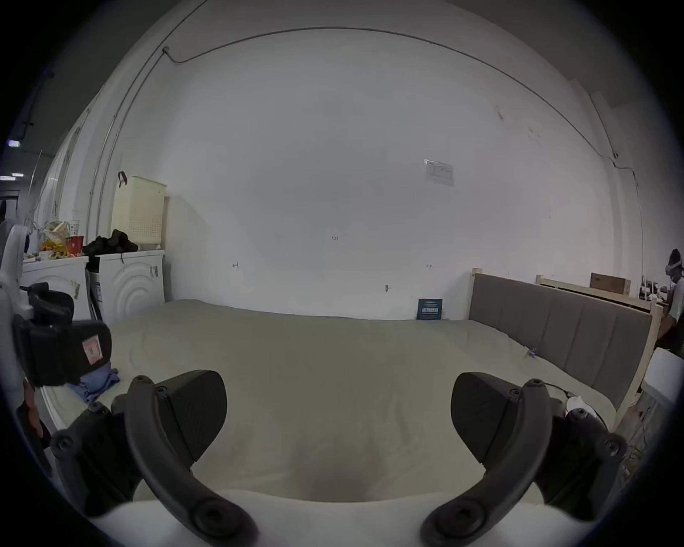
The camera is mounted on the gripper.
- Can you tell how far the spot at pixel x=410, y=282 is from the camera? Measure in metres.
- The depth is 1.222 metres.
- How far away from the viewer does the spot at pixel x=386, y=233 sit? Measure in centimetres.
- 119.2 centimetres or so.
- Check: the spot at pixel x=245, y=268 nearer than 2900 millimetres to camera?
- yes
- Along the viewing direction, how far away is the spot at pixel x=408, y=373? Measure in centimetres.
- That's 58.4 centimetres.
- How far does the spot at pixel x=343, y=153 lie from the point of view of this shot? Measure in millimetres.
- It's 1138 millimetres away.
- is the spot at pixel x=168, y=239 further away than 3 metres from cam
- no
